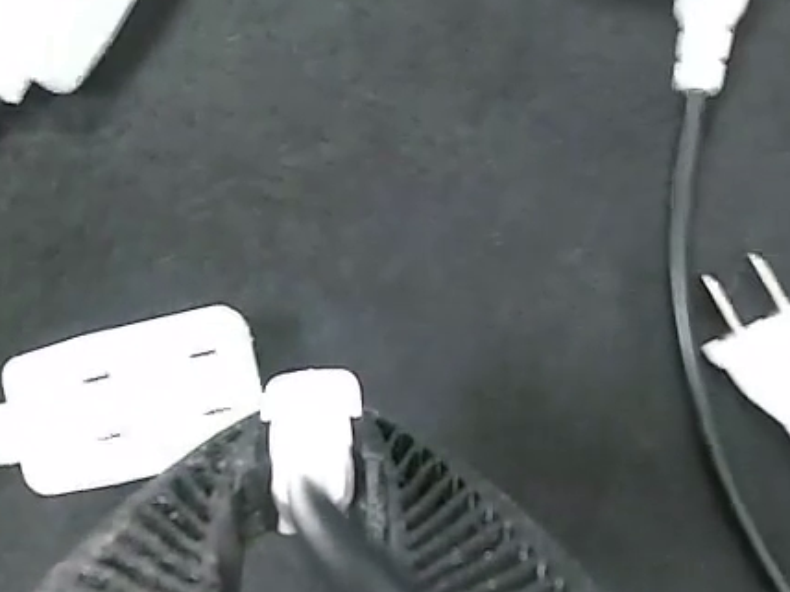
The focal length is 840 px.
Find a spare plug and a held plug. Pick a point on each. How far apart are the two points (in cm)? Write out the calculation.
Spare plug: at (783, 367), depth ≈ 18.7 cm
Held plug: at (311, 417), depth ≈ 12.6 cm
Difference in the image plane ≈ 10.1 cm
Depth difference = 18.7 - 12.6 = 6.1 cm
Total distance = √(difference in the image plane² + depth difference²) = √(10.1² + 6.1²) = 11.8 cm
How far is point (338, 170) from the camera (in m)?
0.195
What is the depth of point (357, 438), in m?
0.126
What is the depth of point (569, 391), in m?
0.193
